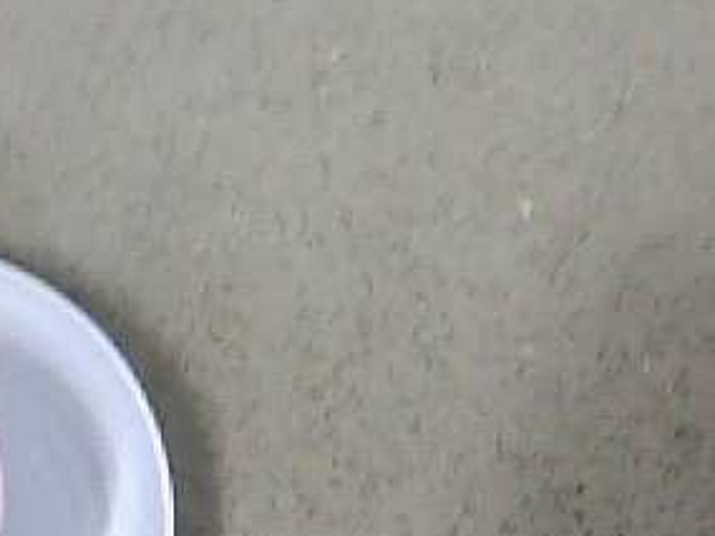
<question>Report the depth value at the surface at (575, 534). Roughly is fine. Tell me briefly.</question>
<answer>Approximately 16 inches.</answer>
<question>How far off is the surface at (545, 348) from whoever took this picture? Roughly is fine. Tell me briefly.</question>
<answer>I'd say 18 inches.</answer>
<question>Depth estimate for the surface at (507, 177), please. Roughly is fine. Tell me briefly.</question>
<answer>It's roughly 19 inches from the lens.</answer>
